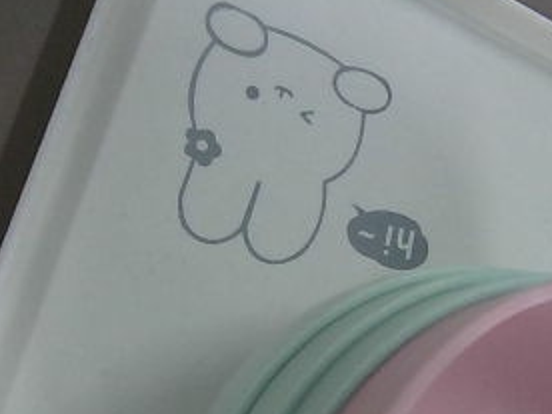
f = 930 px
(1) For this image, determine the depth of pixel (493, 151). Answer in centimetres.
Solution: 28.6 centimeters
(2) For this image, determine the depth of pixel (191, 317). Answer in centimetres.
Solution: 25.0 centimeters
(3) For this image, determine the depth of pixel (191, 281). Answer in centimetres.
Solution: 24.9 centimeters
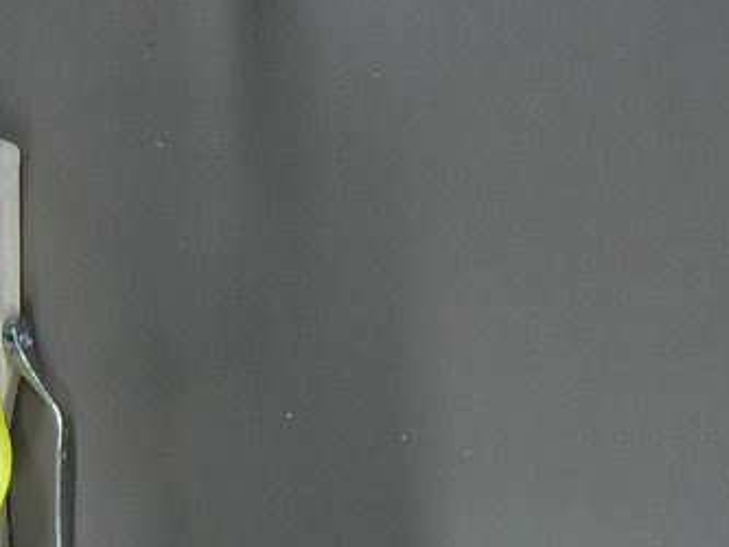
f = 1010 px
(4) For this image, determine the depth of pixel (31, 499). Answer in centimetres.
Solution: 35.1 centimeters
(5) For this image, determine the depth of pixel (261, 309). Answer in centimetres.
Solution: 34.3 centimeters
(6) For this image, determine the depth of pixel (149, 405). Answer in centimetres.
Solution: 34.7 centimeters
